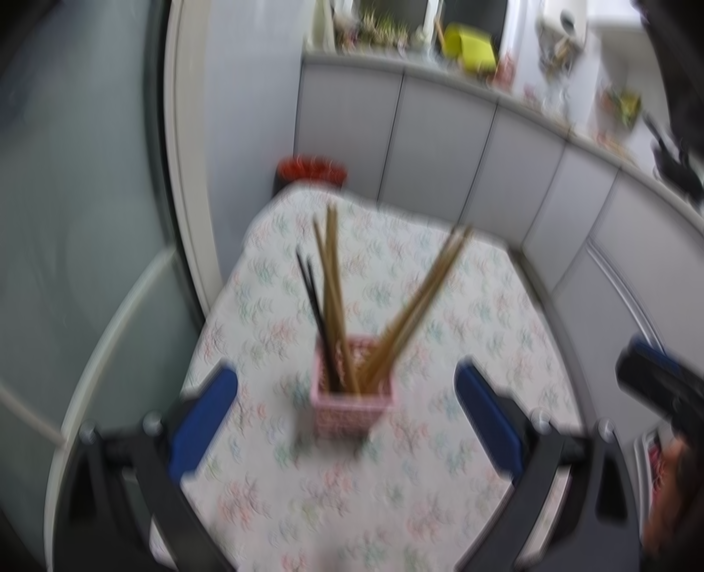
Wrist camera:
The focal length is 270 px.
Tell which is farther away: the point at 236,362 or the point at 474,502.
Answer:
The point at 236,362
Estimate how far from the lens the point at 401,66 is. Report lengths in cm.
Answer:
74.2cm
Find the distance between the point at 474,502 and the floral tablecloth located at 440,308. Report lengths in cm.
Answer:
32.5cm
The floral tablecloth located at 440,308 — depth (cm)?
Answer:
45.9cm
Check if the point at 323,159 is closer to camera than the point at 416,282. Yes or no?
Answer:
No
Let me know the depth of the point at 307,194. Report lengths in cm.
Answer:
62.0cm
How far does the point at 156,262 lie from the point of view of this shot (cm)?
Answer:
25.8cm
